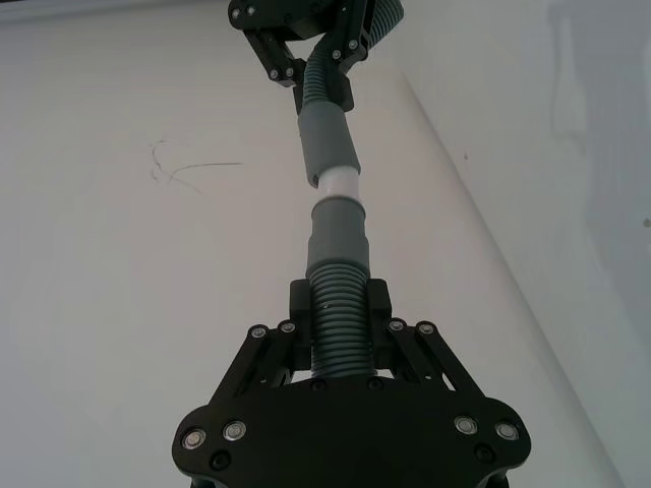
Q: distance camera point <414, 470>
(in cm) Digits only.
A: 9.6
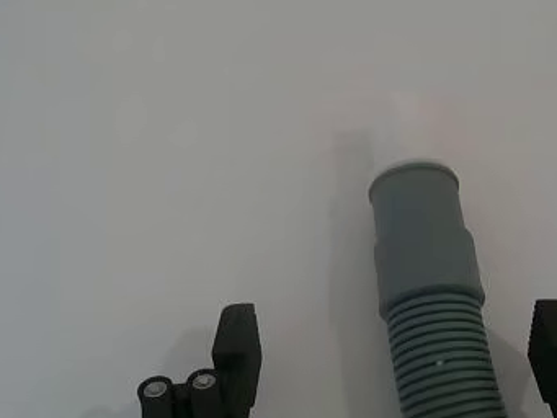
Q: distance camera point <134, 345>
(in cm) Digits only.
A: 20.2
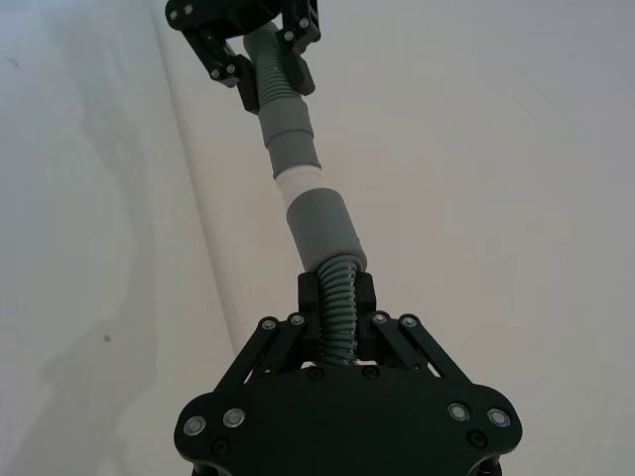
Q: distance camera point <418, 339>
(in cm) Digits only.
A: 14.2
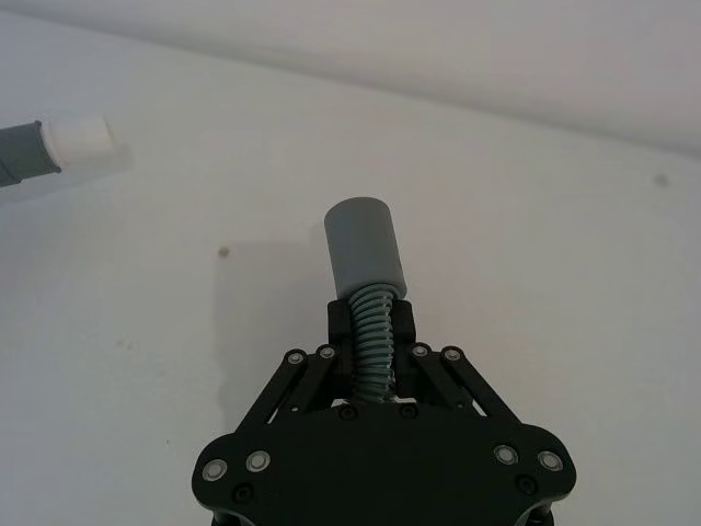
Q: distance camera point <308, 36>
(in cm) Digits only.
A: 34.0
